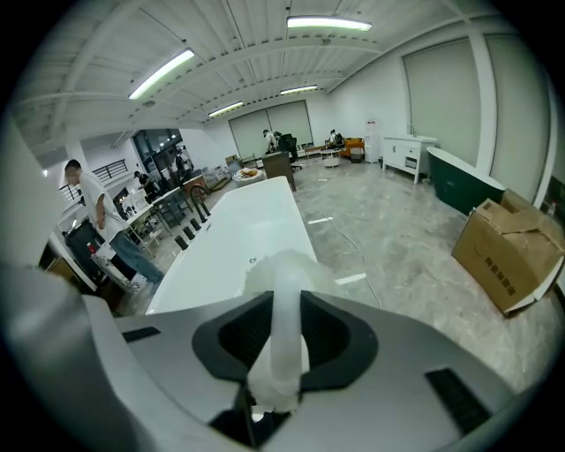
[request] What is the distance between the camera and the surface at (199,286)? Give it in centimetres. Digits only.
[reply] 69.2
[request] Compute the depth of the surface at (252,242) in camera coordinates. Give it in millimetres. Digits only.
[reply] 1326
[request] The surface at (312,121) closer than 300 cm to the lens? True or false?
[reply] False.
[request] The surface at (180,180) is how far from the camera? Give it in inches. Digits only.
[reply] 168.1
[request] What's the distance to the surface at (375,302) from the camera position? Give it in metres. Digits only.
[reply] 0.699
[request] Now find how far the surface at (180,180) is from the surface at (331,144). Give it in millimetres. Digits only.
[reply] 5901
